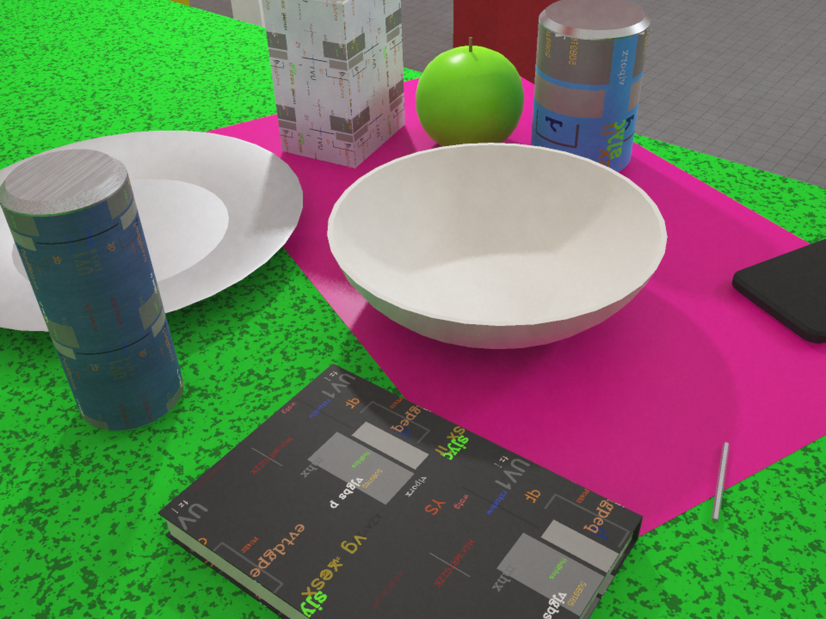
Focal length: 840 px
**How distant is the bowl at (496, 242) from the spot at (281, 162), in centimetres? Round it. Number only.**
17

**the book at (397, 517) or the spot at (519, 236) nearer to camera**
book at (397, 517)

**Order the bowl at (496, 242) and the spot at (151, 103) by distance to the camera: which is closest?**
bowl at (496, 242)

**Between the spot at (399, 33) and the spot at (545, 516), what's closest to the camera?**
spot at (545, 516)

**So how far away from us is the can at (589, 78) in this picture, in centimetres? Round it. Number only.**
56

**Who is nearer to the camera, the spot at (1, 143) or the spot at (295, 584)?**
spot at (295, 584)

